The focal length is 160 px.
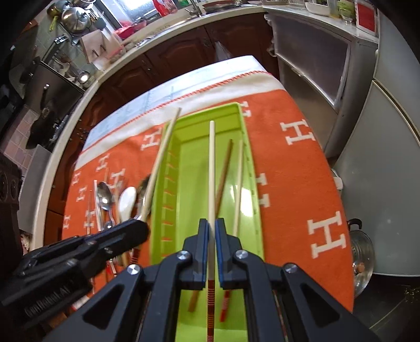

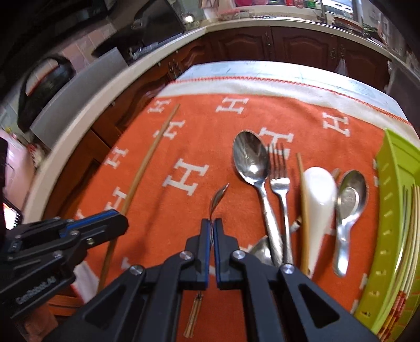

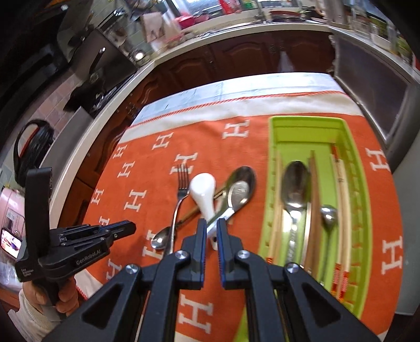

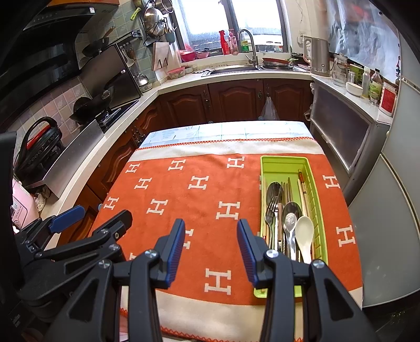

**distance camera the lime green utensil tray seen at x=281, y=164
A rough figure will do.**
36 centimetres

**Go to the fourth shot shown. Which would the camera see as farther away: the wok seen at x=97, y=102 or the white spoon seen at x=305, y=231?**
The wok

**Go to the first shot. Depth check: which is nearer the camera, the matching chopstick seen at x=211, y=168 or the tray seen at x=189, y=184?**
The matching chopstick

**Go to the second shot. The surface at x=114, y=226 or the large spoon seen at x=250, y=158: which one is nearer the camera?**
The surface at x=114, y=226

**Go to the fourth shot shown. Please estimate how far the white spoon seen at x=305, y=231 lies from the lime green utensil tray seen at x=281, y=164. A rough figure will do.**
18 centimetres

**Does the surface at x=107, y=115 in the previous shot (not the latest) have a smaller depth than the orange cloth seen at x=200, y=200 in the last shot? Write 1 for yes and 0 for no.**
0

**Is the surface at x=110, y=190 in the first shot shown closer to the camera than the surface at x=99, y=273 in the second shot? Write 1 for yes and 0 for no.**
0

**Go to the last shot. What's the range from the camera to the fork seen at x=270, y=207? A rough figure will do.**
31 centimetres

